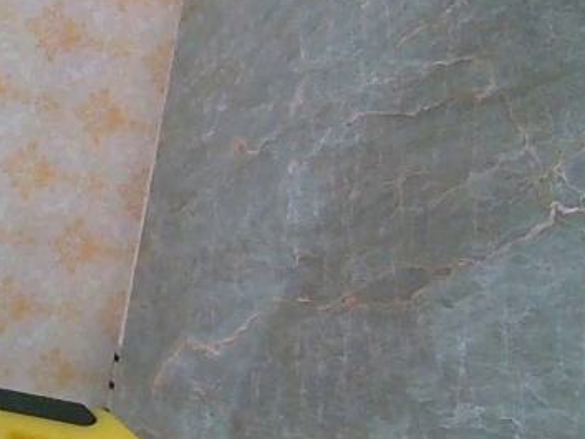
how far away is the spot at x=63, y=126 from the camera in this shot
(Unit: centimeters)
About 66.8 cm
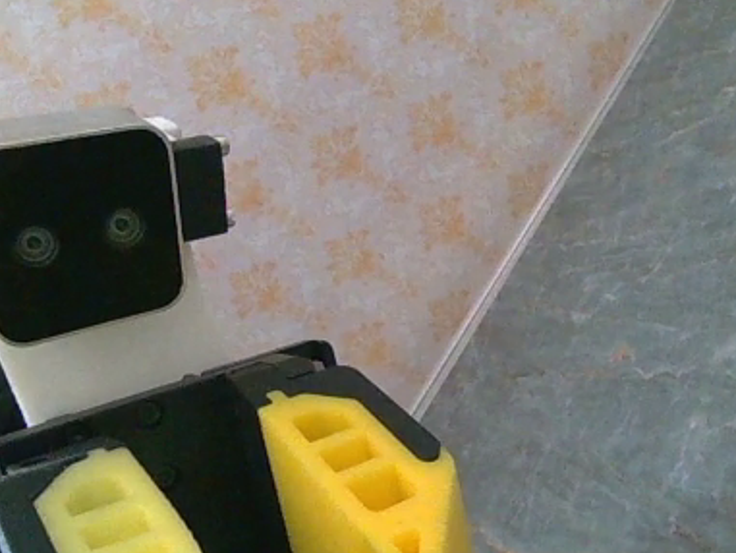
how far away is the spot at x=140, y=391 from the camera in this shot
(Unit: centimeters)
About 17.0 cm
